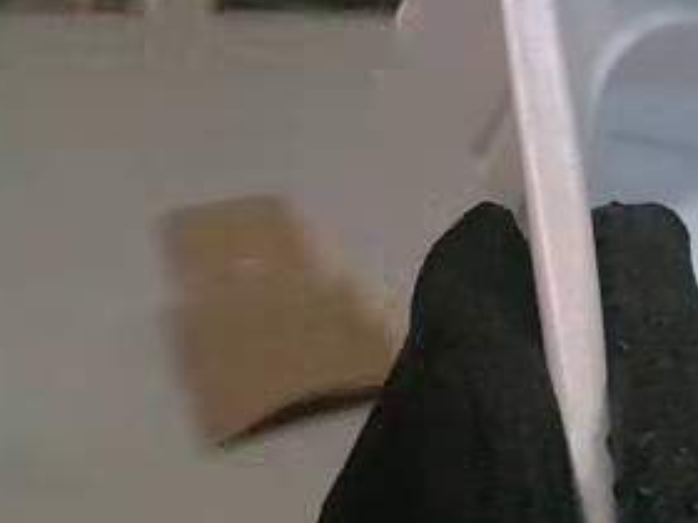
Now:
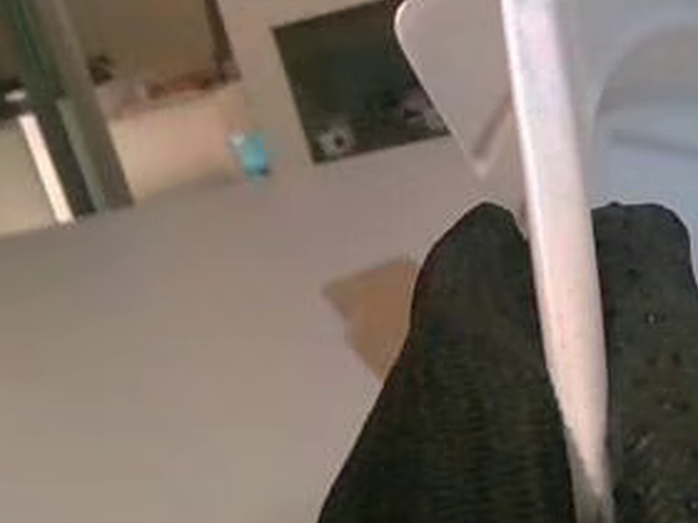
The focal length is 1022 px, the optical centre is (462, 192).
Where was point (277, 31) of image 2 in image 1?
out of view
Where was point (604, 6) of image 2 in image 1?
moved
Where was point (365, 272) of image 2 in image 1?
[225, 195]
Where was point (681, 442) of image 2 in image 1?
on the gripper
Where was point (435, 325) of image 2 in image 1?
on the gripper
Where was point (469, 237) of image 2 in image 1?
on the gripper
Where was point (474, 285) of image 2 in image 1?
on the gripper
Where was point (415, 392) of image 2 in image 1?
on the gripper
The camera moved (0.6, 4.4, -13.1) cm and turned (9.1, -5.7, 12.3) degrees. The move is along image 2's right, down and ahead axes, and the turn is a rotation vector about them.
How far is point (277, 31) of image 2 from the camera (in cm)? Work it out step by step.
In image 1: out of view, so can't triangulate
Depth by eye ≈ 125.8 cm
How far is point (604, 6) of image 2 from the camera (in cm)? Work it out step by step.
In image 1: it moved, so can't triangulate
Depth by eye ≈ 11.4 cm
